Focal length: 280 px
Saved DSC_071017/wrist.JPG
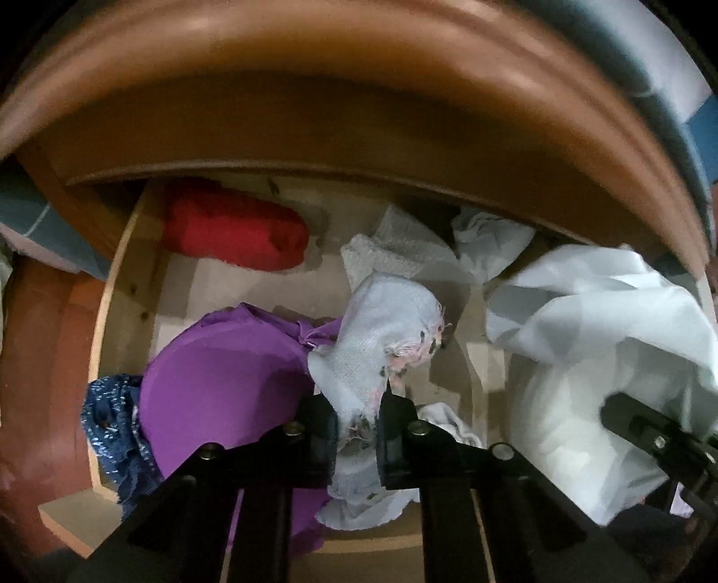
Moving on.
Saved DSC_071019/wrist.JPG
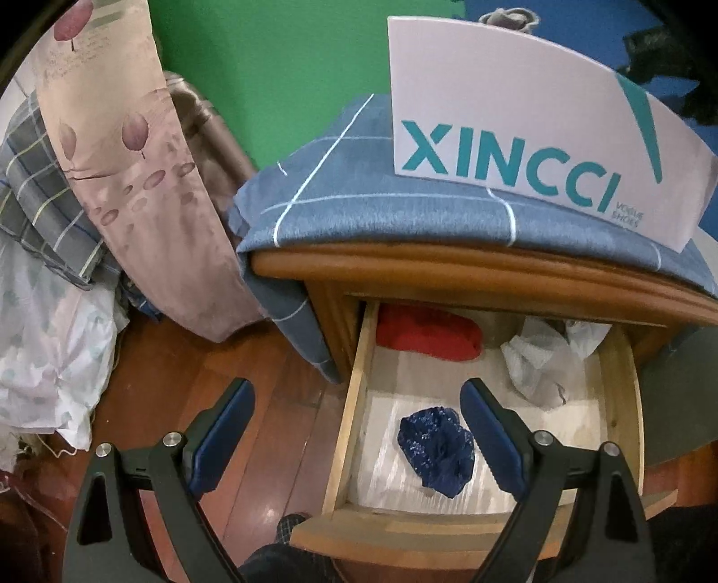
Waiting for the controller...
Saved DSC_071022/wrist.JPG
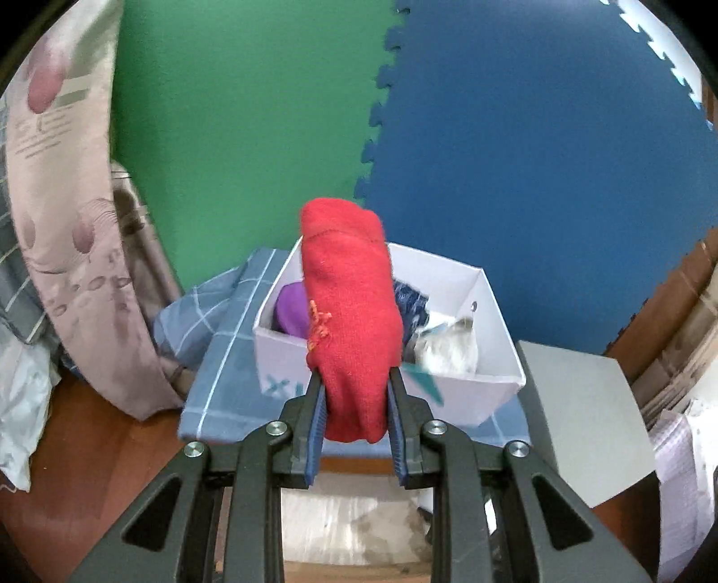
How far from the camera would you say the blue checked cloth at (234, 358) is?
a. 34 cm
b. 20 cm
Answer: a
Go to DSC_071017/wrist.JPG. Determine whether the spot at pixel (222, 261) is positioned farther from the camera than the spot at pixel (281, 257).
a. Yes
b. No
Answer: a
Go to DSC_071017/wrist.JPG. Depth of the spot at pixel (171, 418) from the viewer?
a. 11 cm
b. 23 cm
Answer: a
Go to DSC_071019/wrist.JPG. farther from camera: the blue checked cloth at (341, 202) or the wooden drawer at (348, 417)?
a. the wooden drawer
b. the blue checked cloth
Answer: a
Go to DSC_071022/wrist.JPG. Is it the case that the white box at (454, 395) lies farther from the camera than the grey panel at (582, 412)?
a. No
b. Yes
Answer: a
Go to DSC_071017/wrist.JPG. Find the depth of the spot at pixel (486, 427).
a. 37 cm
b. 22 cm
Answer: b
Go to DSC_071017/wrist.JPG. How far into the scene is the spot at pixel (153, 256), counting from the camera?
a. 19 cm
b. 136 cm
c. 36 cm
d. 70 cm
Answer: a
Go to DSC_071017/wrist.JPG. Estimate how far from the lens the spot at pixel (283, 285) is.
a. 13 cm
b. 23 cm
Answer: b
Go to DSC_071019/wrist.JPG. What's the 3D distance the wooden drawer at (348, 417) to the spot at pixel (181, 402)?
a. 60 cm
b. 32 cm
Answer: a
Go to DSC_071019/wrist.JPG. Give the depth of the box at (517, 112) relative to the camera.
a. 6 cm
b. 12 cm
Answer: b
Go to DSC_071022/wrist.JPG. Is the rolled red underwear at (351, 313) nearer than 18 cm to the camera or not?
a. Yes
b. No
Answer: a
